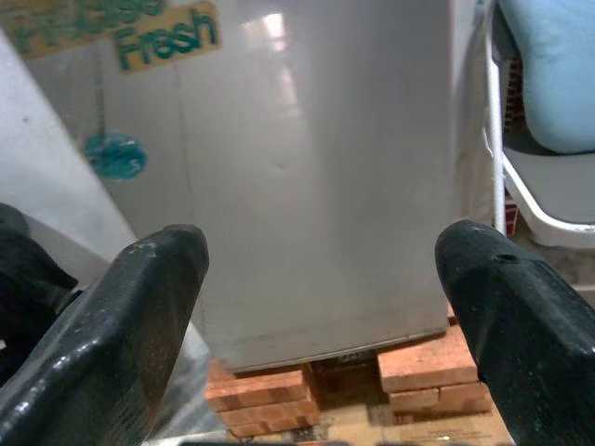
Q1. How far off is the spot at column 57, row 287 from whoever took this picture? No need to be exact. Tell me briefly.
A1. Approximately 89 centimeters.

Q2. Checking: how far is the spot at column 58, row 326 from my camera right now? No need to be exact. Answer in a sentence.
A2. I'd estimate 6 centimeters.

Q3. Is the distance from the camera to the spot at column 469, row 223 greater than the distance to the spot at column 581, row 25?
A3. nope

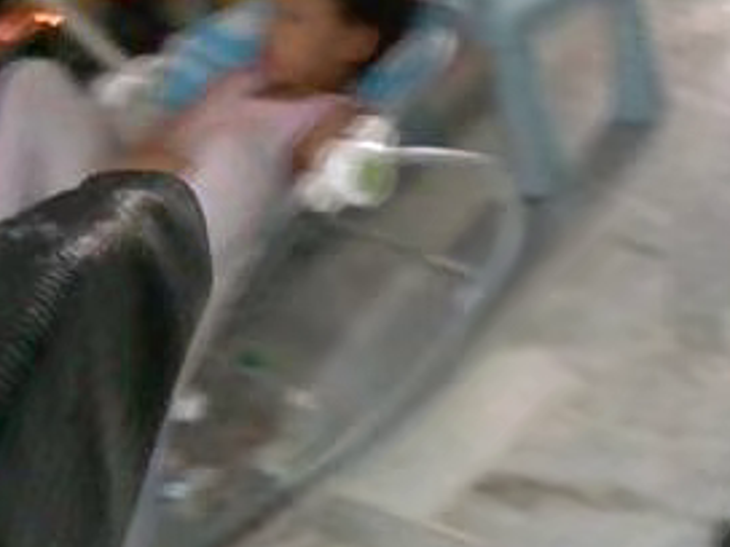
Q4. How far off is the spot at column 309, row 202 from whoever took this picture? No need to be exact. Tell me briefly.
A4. Approximately 109 centimeters.

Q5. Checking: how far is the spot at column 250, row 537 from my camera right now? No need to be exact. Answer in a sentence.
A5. I'd estimate 116 centimeters.

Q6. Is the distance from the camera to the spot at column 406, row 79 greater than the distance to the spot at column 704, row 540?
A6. yep

